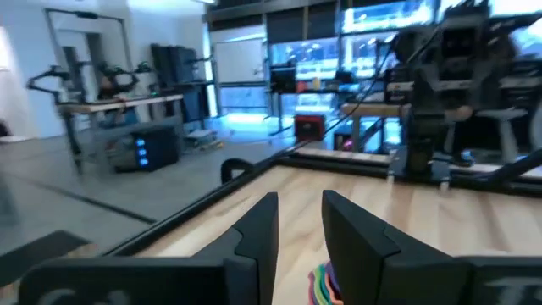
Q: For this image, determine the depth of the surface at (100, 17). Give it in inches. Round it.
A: 160 in
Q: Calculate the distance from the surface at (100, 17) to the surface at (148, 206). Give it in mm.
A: 3255 mm
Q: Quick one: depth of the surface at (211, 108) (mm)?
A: 5673 mm
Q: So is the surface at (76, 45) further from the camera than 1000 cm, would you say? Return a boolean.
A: false
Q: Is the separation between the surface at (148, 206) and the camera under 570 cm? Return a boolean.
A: true
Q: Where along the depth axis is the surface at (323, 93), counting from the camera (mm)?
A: 4235 mm
